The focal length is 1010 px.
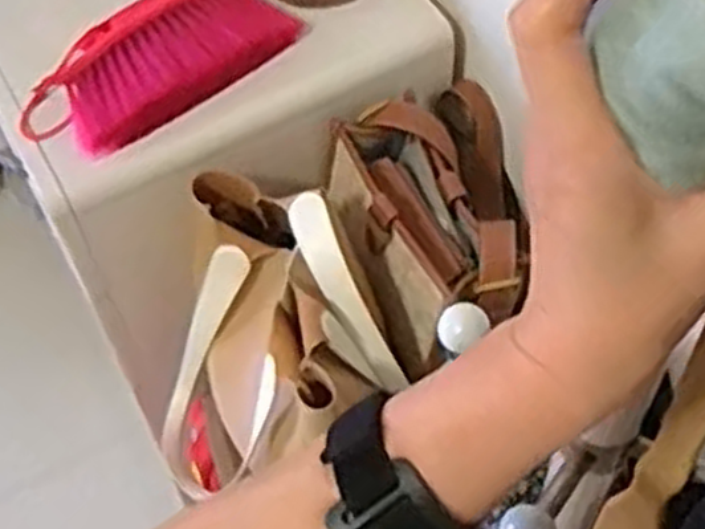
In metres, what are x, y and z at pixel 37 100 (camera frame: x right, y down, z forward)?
(-0.277, -0.145, 0.882)

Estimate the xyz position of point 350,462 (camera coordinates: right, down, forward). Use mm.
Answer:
(-1, 67, 343)

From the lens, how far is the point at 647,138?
29.3 cm

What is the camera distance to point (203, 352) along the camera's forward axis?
94.3 centimetres

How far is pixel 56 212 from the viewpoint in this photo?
0.862 metres

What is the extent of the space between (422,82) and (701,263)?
0.646 metres

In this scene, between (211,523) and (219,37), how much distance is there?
1.883 ft

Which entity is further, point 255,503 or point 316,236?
point 316,236

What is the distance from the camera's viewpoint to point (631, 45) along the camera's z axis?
28.5cm

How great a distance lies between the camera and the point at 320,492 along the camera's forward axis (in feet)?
1.137

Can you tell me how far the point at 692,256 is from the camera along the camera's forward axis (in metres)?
0.304

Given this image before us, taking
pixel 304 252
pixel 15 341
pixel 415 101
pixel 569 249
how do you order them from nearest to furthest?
pixel 569 249 → pixel 304 252 → pixel 415 101 → pixel 15 341

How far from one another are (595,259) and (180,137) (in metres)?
0.609

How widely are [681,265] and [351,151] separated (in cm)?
61.6

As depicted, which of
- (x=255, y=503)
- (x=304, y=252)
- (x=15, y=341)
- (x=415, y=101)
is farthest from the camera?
(x=15, y=341)

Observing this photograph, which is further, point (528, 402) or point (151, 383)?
point (151, 383)

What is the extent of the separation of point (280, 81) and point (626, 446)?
50.0 cm

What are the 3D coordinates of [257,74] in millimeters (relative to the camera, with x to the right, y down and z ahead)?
(-85, -170, 903)

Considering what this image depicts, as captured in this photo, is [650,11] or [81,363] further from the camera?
[81,363]

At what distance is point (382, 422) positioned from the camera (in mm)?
346

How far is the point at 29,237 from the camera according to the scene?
1873mm

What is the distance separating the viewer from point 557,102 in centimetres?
29.6

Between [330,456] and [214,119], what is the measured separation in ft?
1.901
